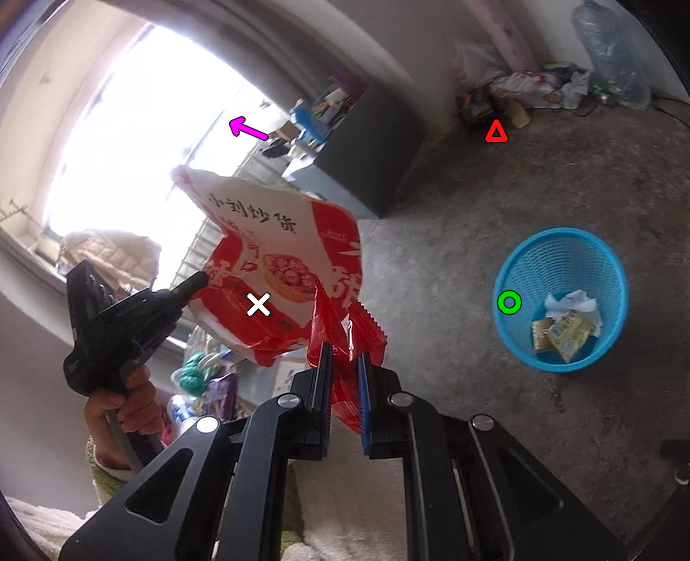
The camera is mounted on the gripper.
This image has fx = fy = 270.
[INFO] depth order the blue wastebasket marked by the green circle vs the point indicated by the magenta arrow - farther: the point indicated by the magenta arrow
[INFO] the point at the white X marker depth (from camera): 10.0 inches
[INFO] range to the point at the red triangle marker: 32.8 inches
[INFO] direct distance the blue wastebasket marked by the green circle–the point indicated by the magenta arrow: 95.9 inches
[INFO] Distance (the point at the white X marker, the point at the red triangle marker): 45.1 inches
